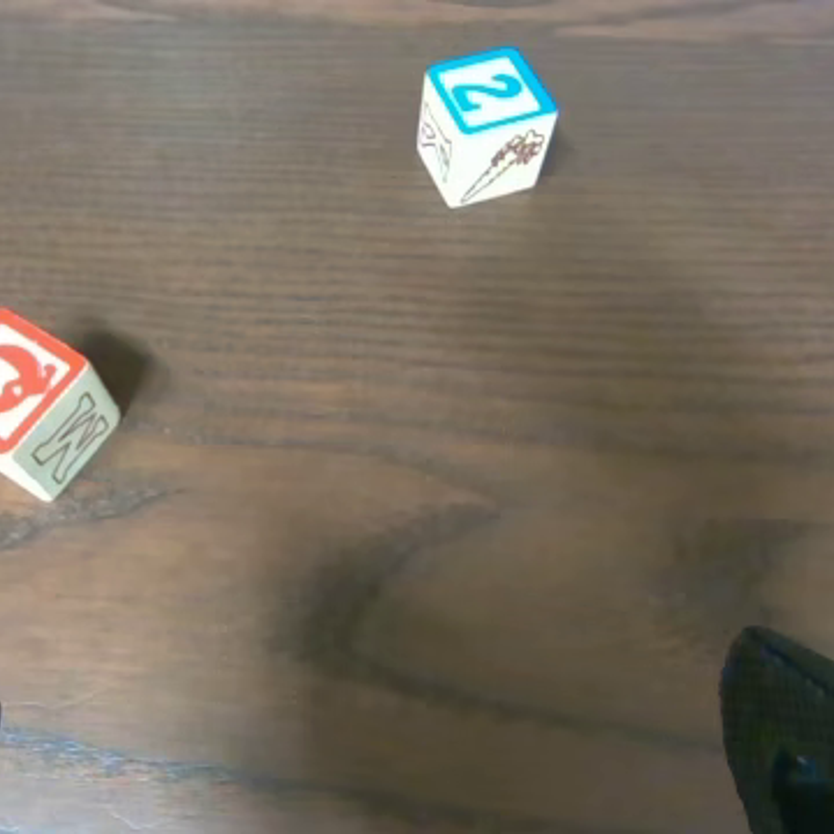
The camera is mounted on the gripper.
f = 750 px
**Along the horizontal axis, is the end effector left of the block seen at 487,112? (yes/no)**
Yes.

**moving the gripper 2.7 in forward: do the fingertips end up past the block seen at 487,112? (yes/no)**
No.

